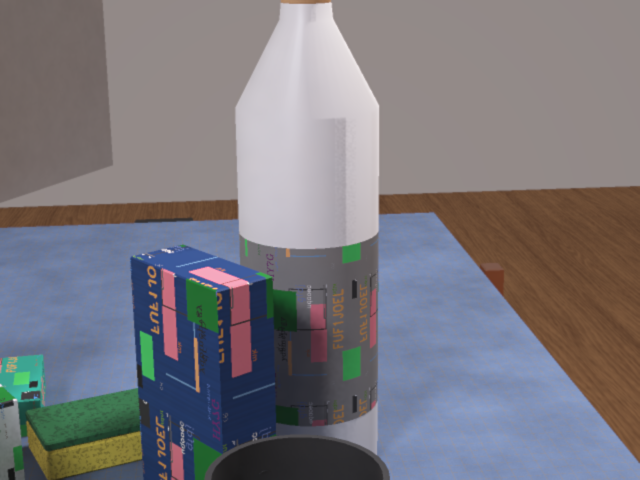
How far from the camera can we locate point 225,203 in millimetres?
5116

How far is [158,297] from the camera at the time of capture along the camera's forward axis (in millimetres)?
595

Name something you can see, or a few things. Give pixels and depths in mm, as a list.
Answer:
- bottle (314, 222): 634 mm

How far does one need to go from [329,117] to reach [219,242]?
24.02 inches

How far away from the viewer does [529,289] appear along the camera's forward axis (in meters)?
3.854

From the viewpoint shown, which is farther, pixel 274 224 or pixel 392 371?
pixel 392 371

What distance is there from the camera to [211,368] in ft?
1.863

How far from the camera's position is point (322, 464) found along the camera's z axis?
0.522 m

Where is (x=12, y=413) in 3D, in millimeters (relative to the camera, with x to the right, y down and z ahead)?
(-182, 103, 638)

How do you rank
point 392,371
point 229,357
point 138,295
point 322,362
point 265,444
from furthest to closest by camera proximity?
1. point 392,371
2. point 322,362
3. point 138,295
4. point 229,357
5. point 265,444

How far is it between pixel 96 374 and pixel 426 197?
4405 millimetres

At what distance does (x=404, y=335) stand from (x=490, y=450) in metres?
0.219

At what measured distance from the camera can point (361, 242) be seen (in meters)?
0.652

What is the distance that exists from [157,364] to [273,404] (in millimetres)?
71

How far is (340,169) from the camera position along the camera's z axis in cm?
63.0

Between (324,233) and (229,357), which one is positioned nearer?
(229,357)

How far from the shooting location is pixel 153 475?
2.095ft

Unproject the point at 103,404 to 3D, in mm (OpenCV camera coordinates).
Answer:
(-147, 112, 734)
